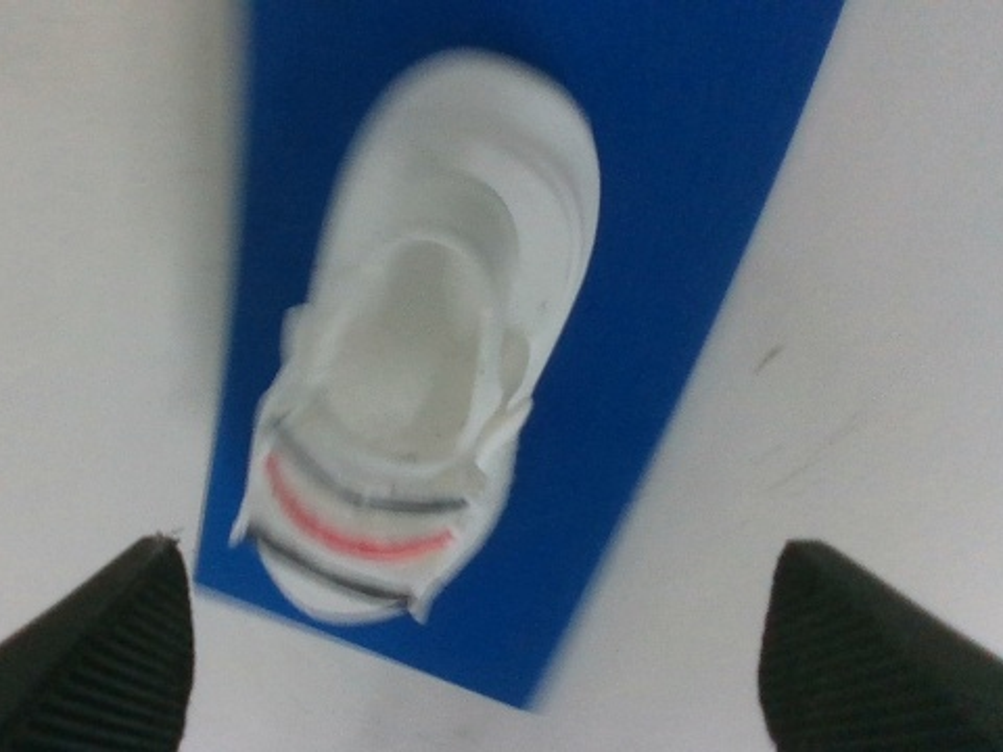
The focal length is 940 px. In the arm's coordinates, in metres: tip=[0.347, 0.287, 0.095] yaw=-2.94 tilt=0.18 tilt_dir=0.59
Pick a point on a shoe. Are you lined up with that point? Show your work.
Shoe: at (429, 358)
Where the gripper would land: (510, 391)
Offset right in the picture ≈ -0.016 m
Offset up in the picture ≈ 0.006 m
Picture right, in the arm's axes = (cos(yaw), sin(yaw)) = (cos(-2.94), sin(-2.94)) = (-0.980, -0.200)
Picture up, in the arm's axes = (-sin(yaw), cos(yaw)) = (0.200, -0.980)
Move = offset right * picture right + offset up * picture up = -0.016 * (-0.980, -0.200) + 0.006 * (0.200, -0.980) = (0.017, -0.003) m
Target = tip + move = (0.347, 0.287) + (0.017, -0.003) = (0.364, 0.284) m
Distance to move = sqrt(0.017^2 + (-0.003)^2) = 0.017 m
Lined up (within 0.02 m)? 0.017 < 0.02, so yes
